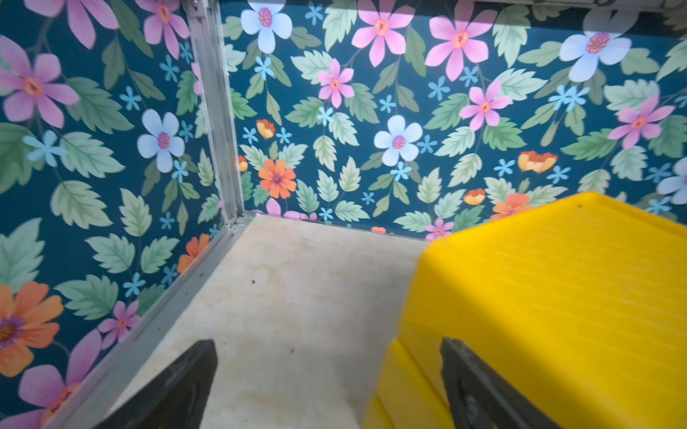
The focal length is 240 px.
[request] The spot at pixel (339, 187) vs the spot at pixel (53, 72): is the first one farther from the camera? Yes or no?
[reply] Yes
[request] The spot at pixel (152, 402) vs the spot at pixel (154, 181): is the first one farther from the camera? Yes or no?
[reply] No
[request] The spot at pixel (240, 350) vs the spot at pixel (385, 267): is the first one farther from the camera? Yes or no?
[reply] No
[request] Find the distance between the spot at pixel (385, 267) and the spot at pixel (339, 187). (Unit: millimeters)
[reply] Around 185 millimeters
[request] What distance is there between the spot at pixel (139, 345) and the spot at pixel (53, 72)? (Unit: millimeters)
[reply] Around 310 millimeters
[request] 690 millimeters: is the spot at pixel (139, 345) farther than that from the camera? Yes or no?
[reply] No
